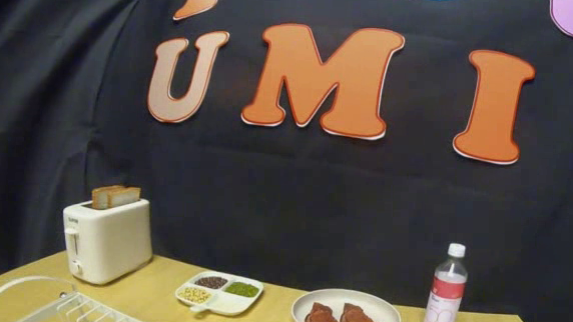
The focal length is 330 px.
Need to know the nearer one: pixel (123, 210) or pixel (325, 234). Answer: Pixel (123, 210)
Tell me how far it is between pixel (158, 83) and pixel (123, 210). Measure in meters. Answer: Around 0.464 metres
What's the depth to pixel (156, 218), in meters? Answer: Around 0.858 metres
